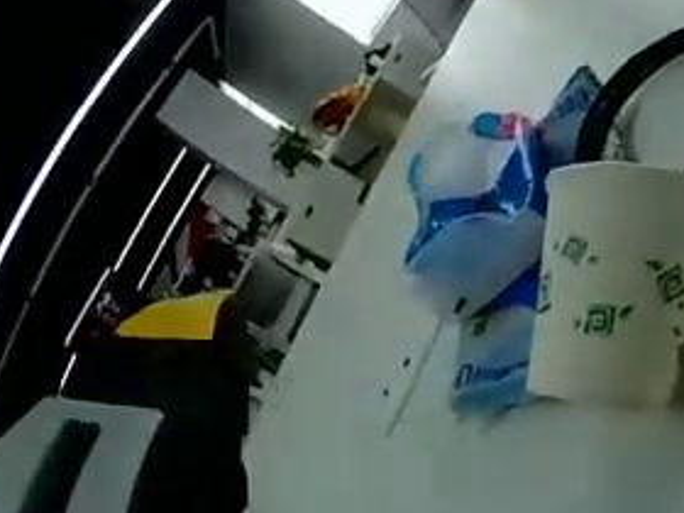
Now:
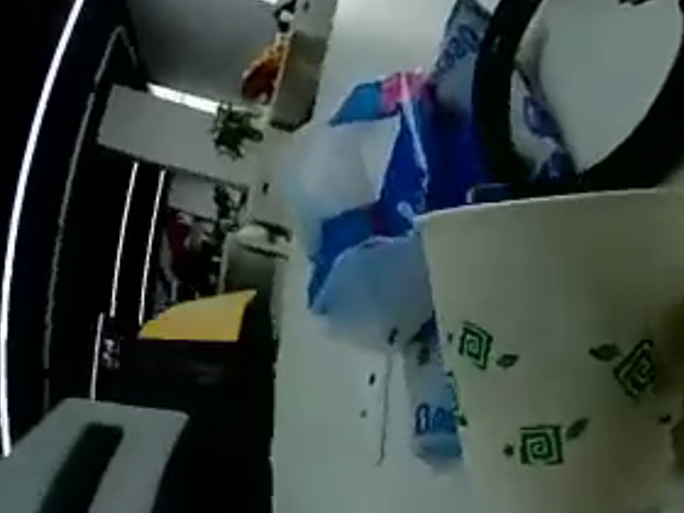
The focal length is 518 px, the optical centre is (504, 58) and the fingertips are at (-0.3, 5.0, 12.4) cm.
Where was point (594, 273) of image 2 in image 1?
[665, 218]
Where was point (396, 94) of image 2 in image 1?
[511, 127]
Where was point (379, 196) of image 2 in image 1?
[491, 190]
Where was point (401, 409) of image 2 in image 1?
[444, 370]
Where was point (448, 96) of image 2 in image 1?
[551, 139]
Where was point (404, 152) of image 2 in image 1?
[514, 167]
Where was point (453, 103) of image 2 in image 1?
[553, 145]
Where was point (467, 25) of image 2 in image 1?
[583, 89]
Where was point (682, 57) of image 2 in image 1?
out of view
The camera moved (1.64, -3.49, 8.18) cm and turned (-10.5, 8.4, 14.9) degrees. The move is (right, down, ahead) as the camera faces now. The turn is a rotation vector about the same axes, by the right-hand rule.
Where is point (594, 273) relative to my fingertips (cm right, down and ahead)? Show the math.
Same point in image 1: (665, 218)
Lens distortion: noticeable, but triangulation still works here
Without the rotation = (665, 218) rotated by (10.5, -8.4, -14.9) degrees = (603, 82)
Disparity in y = 82 - 273 = -191 px
Pixels from centre = 82 - 58 = 24 px
Depth = (focal length * move down - pixels from centre * move ahead) / disparity = (518 * (-3.49) - 24 * 8.18) / (-191) = (-1807.82 - 196.32) / (-191) = -2004.14 / (-191) = 10.5 cm
Right of the camera ≈ 2.0 cm
Down from the camera ≈ 4.7 cm
Offset = (right, down, depth) - fingertips = (2.0, 4.7, 10.5) - (-0.3, 5.0, 12.4) = (2.3, -0.3, -1.9) cm
Is that point where the fingertips would close? maybe
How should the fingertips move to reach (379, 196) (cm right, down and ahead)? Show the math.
Same point in image 1: (491, 190)
Lens distortion: small
Without the rotation = (491, 190) rotated by (10.5, -8.4, -14.9) degrees = (438, 103)
Disparity in y = 103 - 196 = -93 px
Pixels from centre = 103 - 58 = 45 px
Depth = (focal length * move down - pixels from centre * move ahead) / disparity = (518 * (-3.49) - 45 * 8.18) / (-93) = (-1807.82 - 368.1) / (-93) = -2175.92 / (-93) = 23.4 cm
Right of the camera ≈ -5.9 cm
Down from the camera ≈ 6.5 cm
Offset = (right, down, depth) - fingertips = (-5.9, 6.5, 23.4) - (-0.3, 5.0, 12.4) = (-5.6, 1.5, 11.0) cm
Is that point where the fingertips would close? no
